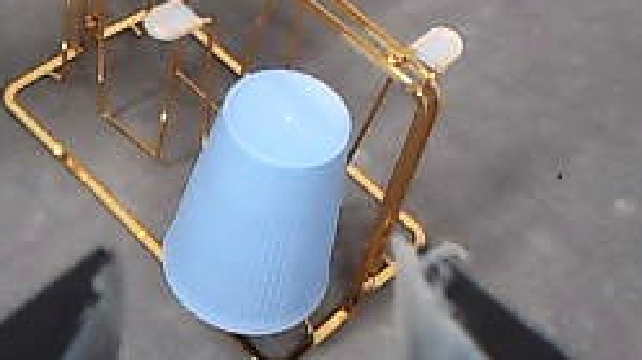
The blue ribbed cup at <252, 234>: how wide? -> I'd estimate 67 mm.
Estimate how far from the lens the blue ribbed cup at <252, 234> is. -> The blue ribbed cup at <252, 234> sits about 500 mm away.
